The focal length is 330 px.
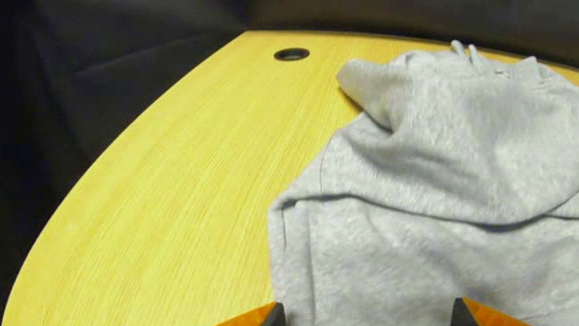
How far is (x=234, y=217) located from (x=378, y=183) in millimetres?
109

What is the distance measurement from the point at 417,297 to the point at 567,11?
565mm

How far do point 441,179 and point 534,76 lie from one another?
0.26 metres

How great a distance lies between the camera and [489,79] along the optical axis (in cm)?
22.6

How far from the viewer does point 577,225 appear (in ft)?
0.52

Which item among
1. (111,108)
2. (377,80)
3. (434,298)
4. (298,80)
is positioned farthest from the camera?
(111,108)

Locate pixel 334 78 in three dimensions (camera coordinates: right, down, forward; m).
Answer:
(0.053, -0.122, 0.397)

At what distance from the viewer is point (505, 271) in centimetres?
15.5

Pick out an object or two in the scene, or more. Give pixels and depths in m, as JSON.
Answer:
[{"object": "yellow table", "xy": [151, 228], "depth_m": 0.234}, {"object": "grey garment", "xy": [473, 228], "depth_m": 0.182}]

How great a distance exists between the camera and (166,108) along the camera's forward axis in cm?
38.3

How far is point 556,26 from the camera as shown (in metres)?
0.36

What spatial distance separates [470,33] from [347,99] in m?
0.31

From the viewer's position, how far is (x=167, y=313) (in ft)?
0.58

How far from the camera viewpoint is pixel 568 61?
398 mm

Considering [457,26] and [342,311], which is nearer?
[342,311]

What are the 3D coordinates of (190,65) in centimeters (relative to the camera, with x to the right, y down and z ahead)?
(-20.4, -21.1, 59.0)

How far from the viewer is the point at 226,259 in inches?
8.13

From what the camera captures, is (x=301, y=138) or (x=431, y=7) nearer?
(x=301, y=138)
